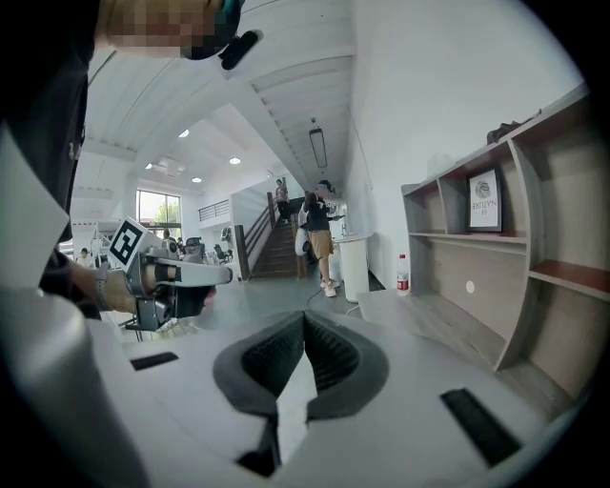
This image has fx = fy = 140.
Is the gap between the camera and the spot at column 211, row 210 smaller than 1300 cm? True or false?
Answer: true
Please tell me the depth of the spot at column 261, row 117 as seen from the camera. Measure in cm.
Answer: approx. 146.9 cm
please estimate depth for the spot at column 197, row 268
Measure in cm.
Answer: approx. 16.4 cm
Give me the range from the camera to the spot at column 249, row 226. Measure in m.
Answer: approx. 3.464 m
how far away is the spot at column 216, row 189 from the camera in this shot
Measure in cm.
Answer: approx. 567.7 cm
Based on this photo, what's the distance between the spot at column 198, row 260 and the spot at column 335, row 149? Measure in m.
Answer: approx. 3.397 m
